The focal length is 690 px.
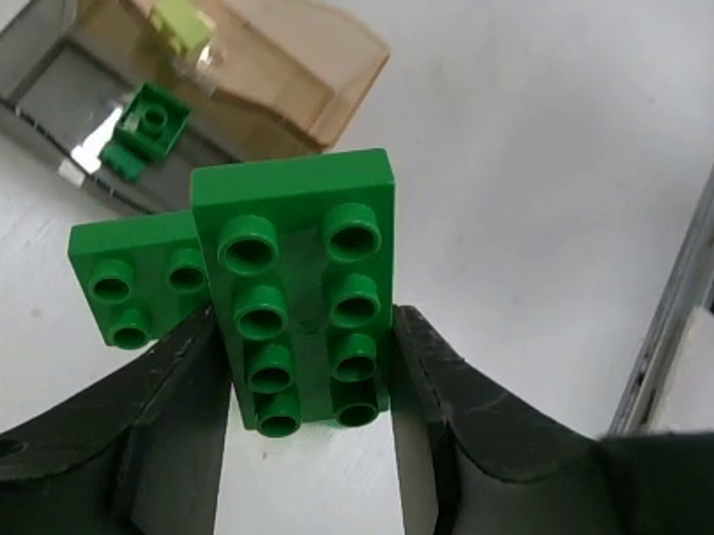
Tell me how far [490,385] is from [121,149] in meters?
0.33

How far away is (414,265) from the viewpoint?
461 mm

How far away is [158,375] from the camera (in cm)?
10.2

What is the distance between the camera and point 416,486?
4.01 inches

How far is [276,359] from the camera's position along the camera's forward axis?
0.13 meters

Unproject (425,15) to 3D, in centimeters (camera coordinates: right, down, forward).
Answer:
(4.9, -18.4, 49.7)

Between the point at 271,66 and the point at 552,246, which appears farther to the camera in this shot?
the point at 552,246

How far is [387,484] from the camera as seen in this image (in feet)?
1.41

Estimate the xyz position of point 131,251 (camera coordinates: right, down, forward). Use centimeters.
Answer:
(-4.8, -0.3, 14.4)

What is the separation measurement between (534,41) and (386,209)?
0.48 m

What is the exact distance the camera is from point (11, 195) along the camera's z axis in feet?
1.18

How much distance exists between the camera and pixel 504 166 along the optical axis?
1.666 ft

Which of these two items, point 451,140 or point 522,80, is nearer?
point 451,140

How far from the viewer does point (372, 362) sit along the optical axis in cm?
13.5

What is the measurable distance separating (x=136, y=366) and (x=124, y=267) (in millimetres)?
45

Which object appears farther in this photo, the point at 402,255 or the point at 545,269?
the point at 545,269

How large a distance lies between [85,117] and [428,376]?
339 millimetres
